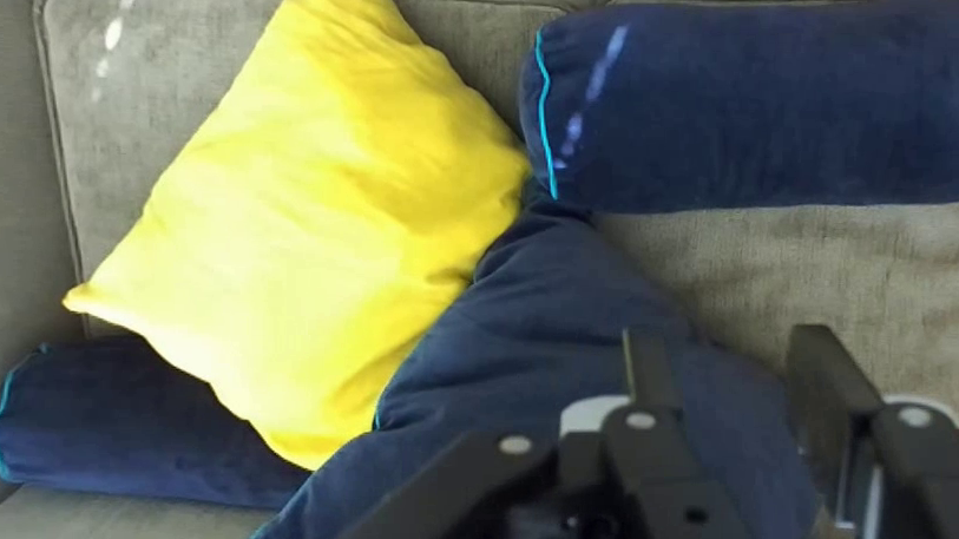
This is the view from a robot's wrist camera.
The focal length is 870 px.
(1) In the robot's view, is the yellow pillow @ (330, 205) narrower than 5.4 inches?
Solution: No
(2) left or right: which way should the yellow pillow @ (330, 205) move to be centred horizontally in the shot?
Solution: right
